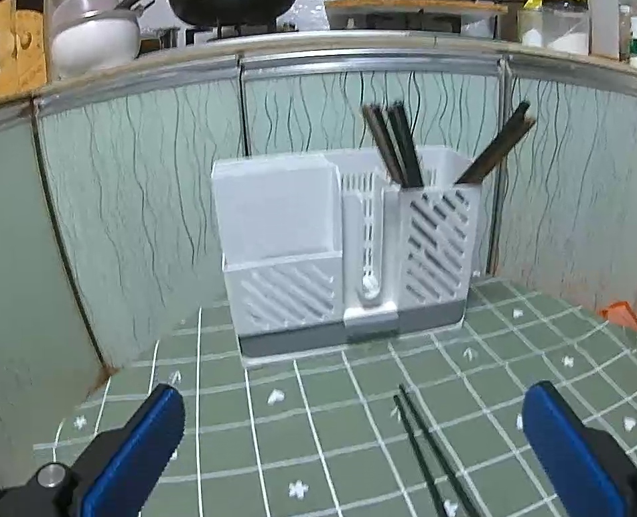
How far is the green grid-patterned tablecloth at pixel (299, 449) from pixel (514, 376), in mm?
212
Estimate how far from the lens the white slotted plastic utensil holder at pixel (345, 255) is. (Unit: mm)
367
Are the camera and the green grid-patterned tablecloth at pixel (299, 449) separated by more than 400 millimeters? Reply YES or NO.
NO
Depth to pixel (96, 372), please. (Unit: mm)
895
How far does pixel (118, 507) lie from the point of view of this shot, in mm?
69
